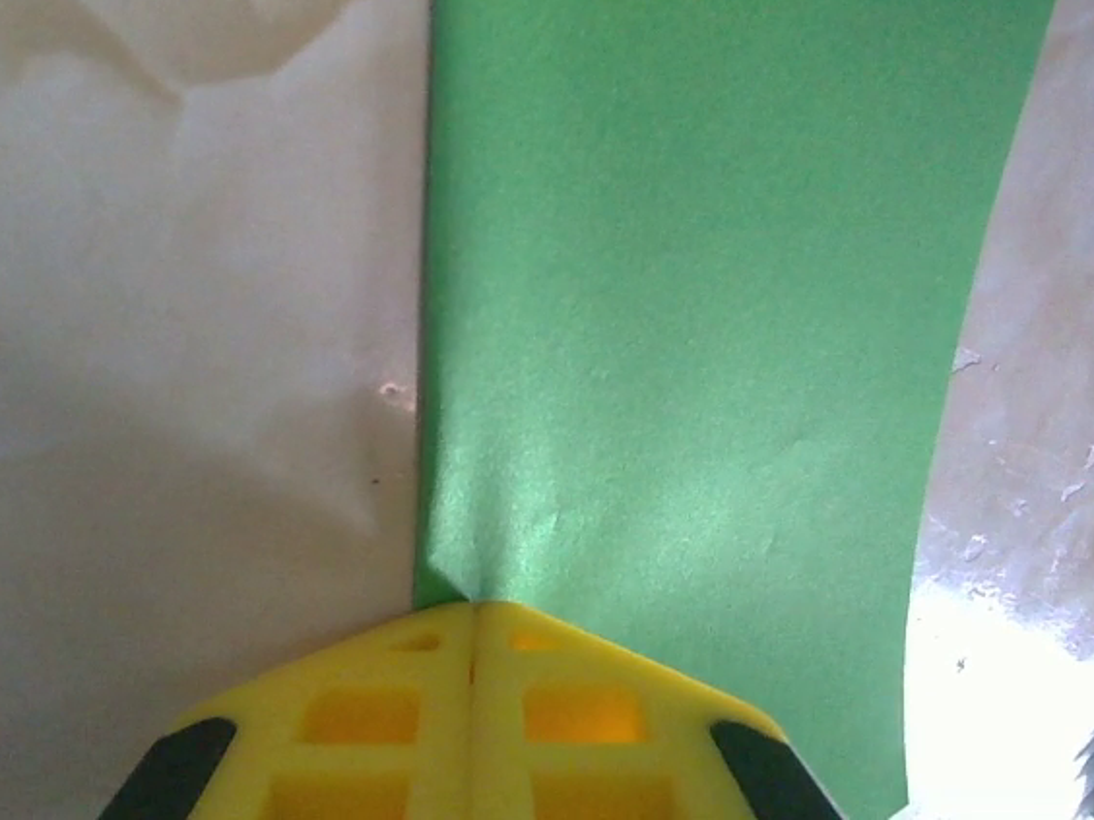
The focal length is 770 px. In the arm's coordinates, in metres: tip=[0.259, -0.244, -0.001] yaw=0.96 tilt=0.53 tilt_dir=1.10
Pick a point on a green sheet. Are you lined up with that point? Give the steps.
Green sheet: pixel (728, 111)
Spot straight below the gripper: (469, 639)
Gap right in the picture: about 0.031 m
Gap up in the picture: about 0.061 m
Picture right, in the arm's axes = (cos(yaw), sin(yaw)) = (cos(0.96), sin(0.96)) = (0.574, 0.819)
Picture up, in the arm's axes = (-sin(yaw), cos(yaw)) = (-0.819, 0.574)
Move = gap right * picture right + gap up * picture up = 0.031 * (0.574, 0.819) + 0.061 * (-0.819, 0.574) = (-0.032, 0.060) m
New position = tip + move = (0.259, -0.244) + (-0.032, 0.060) = (0.227, -0.184) m
Length of the move = sqrt((-0.032)^2 + 0.060^2) = 0.068 m
Lined up (within 0.02 m)? 0.068 >= 0.02, so no
